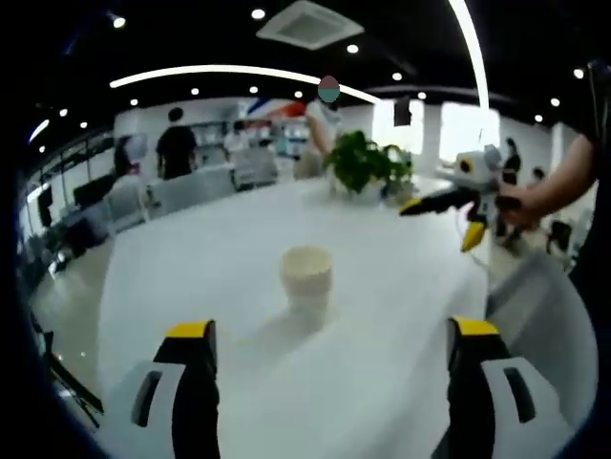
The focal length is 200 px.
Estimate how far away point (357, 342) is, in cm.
28.3
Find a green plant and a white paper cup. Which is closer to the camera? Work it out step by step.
Green plant: pixel (359, 162), depth ~ 77.2 cm
White paper cup: pixel (310, 292), depth ~ 25.8 cm
Comparison: 25.8 < 77.2
Closer: white paper cup
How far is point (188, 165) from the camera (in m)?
1.895
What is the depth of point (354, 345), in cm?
27.7
